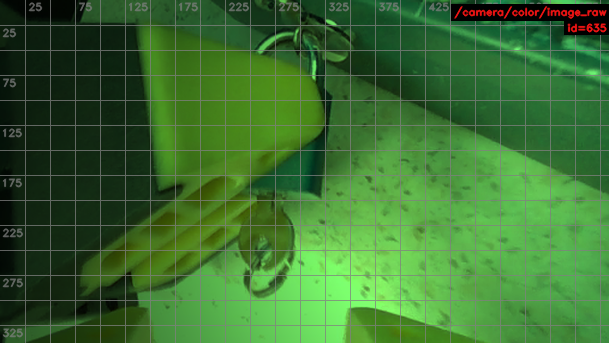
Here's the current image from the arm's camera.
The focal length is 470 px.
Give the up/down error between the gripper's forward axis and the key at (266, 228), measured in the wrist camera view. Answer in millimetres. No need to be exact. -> up by 11
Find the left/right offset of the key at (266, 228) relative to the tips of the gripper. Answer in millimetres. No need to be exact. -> right by 4
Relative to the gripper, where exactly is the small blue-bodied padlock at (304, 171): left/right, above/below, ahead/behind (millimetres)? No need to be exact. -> right by 12, up by 24, forward by 22
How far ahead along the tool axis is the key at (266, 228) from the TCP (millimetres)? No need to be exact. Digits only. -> 20
